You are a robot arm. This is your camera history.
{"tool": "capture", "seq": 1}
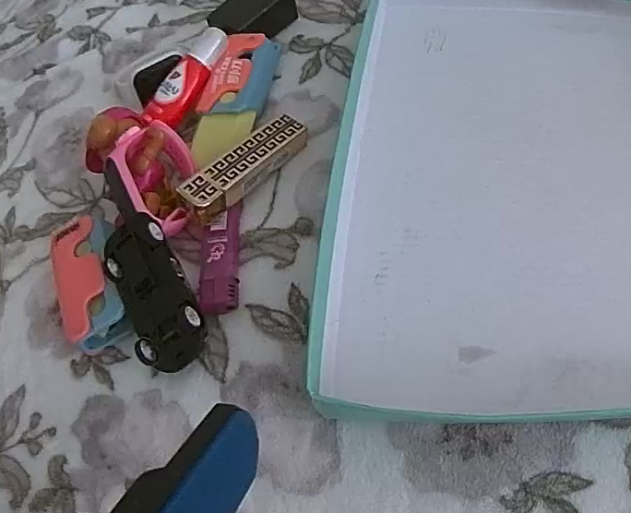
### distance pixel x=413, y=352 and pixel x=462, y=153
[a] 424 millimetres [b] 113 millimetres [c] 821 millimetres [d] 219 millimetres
b

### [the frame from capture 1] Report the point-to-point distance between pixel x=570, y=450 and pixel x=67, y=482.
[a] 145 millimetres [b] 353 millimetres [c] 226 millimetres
c

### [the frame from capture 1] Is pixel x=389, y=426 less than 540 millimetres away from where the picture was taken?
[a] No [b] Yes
b

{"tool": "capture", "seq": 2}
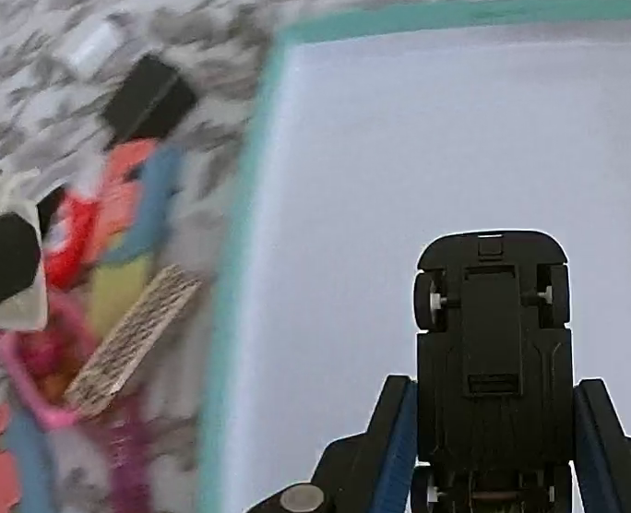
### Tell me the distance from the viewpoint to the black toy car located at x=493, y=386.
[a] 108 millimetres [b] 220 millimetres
a

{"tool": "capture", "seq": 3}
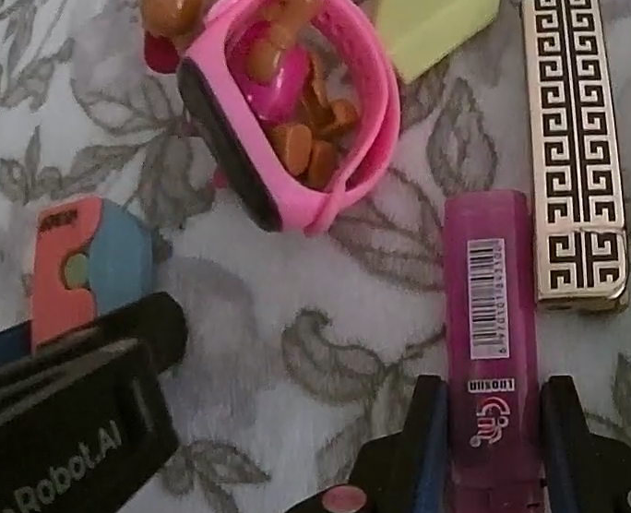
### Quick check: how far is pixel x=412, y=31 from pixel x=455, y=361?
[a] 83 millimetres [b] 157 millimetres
a

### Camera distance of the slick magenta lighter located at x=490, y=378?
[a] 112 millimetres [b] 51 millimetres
a

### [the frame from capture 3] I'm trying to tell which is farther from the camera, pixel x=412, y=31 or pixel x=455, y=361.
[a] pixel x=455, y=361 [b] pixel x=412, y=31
b

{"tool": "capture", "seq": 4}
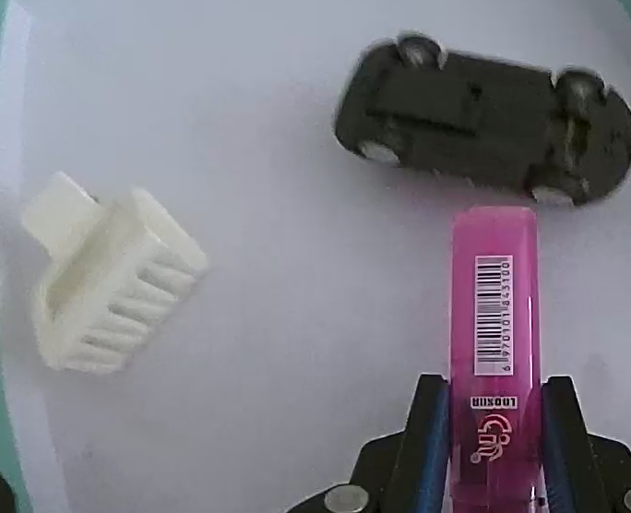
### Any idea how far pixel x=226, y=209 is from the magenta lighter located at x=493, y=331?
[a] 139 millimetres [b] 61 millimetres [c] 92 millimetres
c

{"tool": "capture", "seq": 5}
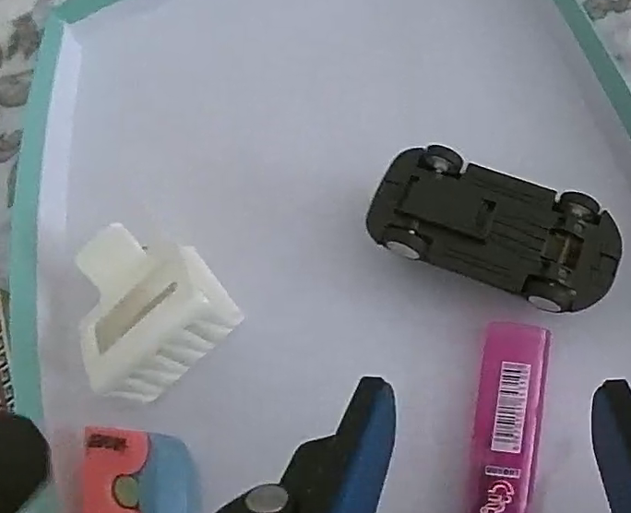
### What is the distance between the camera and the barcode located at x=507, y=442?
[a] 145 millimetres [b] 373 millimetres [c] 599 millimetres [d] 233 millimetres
a

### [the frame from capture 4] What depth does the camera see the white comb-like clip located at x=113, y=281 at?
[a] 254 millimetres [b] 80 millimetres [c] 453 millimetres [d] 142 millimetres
d

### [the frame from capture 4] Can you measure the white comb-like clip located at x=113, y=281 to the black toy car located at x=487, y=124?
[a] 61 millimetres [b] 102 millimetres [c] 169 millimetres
b

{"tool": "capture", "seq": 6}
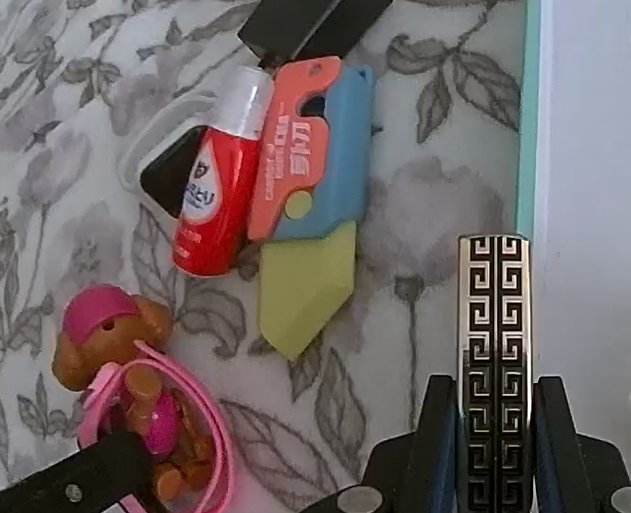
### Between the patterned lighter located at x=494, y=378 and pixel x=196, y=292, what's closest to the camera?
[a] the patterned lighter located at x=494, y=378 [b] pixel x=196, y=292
a

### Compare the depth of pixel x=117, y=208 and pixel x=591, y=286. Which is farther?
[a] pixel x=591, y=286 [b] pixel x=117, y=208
b

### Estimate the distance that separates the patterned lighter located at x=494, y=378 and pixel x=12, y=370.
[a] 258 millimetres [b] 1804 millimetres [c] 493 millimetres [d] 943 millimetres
a

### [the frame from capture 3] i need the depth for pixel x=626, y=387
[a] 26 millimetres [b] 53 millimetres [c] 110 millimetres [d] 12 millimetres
c

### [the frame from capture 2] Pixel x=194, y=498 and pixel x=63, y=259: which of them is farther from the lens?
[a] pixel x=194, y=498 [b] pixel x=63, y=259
b

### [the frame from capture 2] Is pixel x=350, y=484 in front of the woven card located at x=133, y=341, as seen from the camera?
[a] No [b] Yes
b

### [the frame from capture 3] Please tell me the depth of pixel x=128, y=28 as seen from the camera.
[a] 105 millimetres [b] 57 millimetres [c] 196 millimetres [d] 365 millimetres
c

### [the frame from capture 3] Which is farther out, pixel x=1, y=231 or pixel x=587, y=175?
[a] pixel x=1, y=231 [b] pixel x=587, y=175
a

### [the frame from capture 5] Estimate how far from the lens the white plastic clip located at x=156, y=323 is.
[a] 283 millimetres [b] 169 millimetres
b

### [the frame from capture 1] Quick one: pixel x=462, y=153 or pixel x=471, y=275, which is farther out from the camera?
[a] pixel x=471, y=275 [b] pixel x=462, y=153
b

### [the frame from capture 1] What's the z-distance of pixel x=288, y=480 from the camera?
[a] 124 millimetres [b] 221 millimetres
b

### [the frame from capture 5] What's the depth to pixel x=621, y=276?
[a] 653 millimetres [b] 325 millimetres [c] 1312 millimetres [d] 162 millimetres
d

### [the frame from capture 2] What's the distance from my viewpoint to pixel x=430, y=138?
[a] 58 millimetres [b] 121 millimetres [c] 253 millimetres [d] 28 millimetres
c

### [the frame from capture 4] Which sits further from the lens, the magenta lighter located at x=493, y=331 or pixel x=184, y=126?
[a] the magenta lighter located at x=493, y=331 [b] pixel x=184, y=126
b

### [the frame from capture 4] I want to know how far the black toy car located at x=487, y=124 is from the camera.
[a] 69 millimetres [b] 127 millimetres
b

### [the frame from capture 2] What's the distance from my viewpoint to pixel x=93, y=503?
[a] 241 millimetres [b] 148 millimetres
a

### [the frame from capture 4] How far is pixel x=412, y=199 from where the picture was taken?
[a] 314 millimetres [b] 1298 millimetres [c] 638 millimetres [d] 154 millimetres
d

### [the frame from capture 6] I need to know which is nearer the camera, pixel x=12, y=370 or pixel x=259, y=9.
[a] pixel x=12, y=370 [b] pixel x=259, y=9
b

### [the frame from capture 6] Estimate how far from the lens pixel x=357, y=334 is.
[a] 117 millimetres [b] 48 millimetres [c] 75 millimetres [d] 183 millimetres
d

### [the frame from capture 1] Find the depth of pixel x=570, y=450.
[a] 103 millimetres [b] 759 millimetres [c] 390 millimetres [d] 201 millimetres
d

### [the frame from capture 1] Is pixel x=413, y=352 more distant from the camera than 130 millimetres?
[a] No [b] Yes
b

